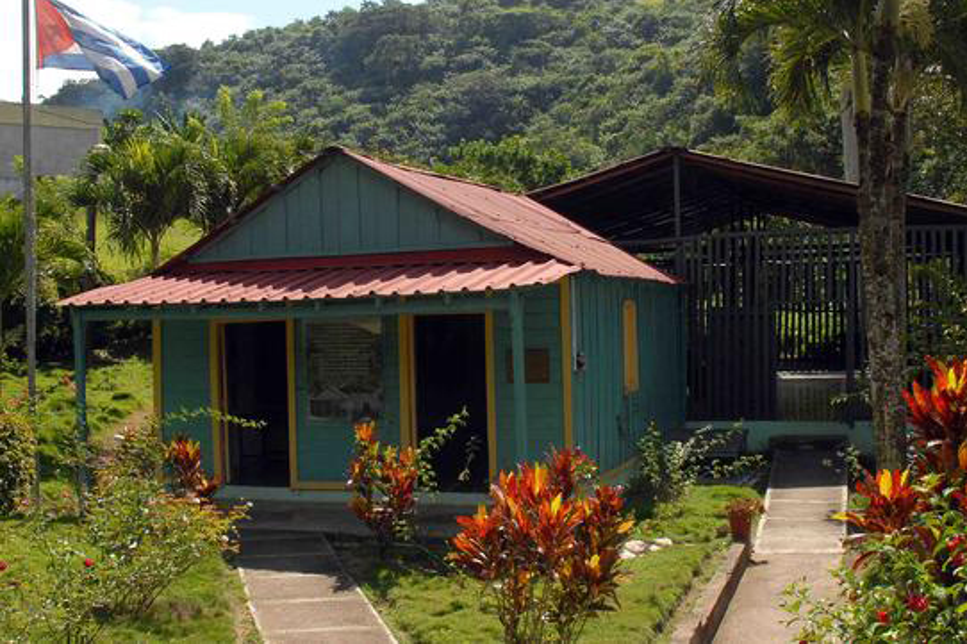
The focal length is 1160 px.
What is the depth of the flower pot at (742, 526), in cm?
1042.2
